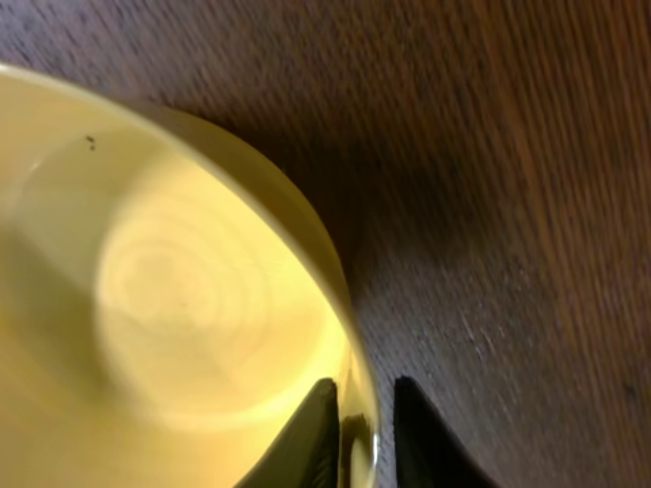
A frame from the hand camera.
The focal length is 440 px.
Prompt: What depth does the camera see the spot at x=316, y=147 at?
(1) 11 cm
(2) 6 cm
Response: 1

Prompt: What depth does the camera see the spot at x=223, y=145 at?
(1) 10 cm
(2) 6 cm
Response: 1

Prompt: What depth does the camera see the spot at x=639, y=401 at?
(1) 20 cm
(2) 12 cm
Response: 2

Prompt: What depth does the camera see the spot at x=4, y=229 at?
(1) 12 cm
(2) 7 cm
Response: 1

